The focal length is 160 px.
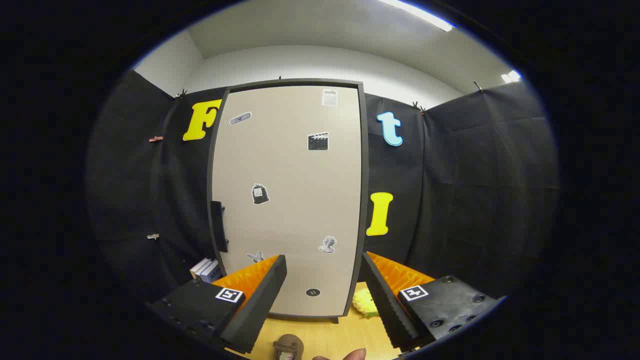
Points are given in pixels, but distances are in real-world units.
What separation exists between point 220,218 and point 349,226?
323mm

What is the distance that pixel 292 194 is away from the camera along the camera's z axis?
1.206 ft

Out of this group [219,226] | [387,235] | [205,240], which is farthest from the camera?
[387,235]

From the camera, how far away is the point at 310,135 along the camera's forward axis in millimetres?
369

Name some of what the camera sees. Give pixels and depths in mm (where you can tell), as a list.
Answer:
- wooden worktop (325, 338)
- dark handle (218, 225): 349 mm
- shoe cabinet (287, 200): 367 mm
- brown shoe (288, 347)

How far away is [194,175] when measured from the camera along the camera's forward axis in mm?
704

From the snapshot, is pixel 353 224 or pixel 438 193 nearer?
pixel 353 224

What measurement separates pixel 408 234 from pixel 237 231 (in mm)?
1021

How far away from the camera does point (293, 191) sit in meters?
0.368

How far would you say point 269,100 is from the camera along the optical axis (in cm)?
36.7

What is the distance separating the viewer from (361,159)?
1.219 feet

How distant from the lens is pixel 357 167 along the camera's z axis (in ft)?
1.220

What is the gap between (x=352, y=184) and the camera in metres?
0.372

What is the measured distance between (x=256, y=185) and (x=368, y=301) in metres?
0.670

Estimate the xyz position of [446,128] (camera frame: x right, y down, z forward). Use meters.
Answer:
(0.800, -0.440, 0.794)

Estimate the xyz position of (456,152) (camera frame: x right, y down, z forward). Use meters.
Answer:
(0.808, -0.237, 0.743)

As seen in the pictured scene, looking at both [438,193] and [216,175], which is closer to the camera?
[216,175]

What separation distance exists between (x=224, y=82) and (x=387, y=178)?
54.61 inches
